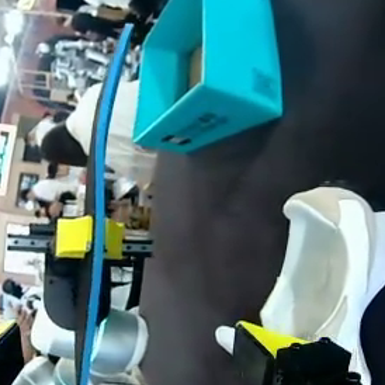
Not the pixel distance, the real one: how far is the shoe at [326, 267] from the teal box at [214, 56]?
(A) 0.300 metres (B) 0.089 metres (C) 0.163 metres
A
Estimate how far from the lens the teal box at [214, 56] is.
(A) 0.384 metres (B) 0.544 metres (C) 0.770 metres
A
Which one is farther, camera-wise: the spot at [35, 65] or the shoe at [326, 267]?
(A) the spot at [35, 65] (B) the shoe at [326, 267]
A
Could you tell me how far apart the spot at [66, 58] and the spot at [131, 145] really are?
(A) 3.606 metres (B) 1.797 metres
A
